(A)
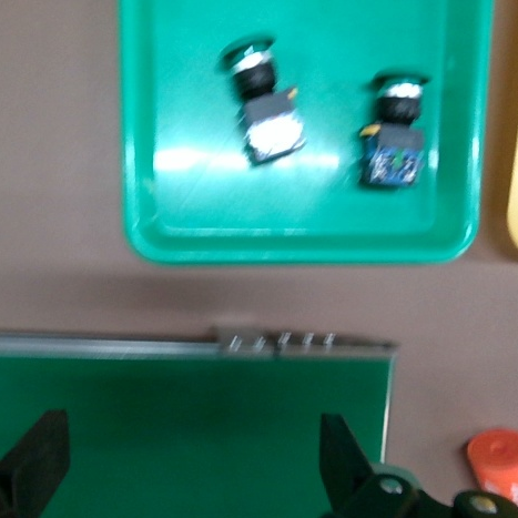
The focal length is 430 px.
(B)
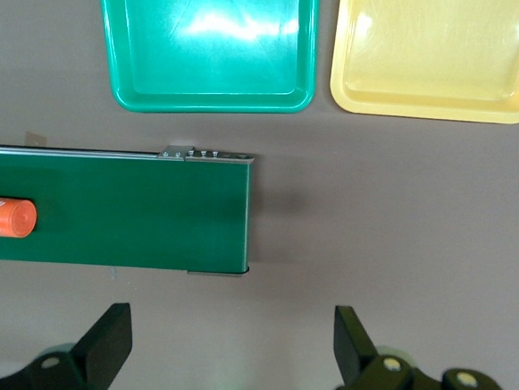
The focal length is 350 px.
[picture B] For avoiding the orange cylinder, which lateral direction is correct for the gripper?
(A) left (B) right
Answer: (B)
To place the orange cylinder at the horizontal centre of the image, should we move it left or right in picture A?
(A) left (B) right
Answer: (A)
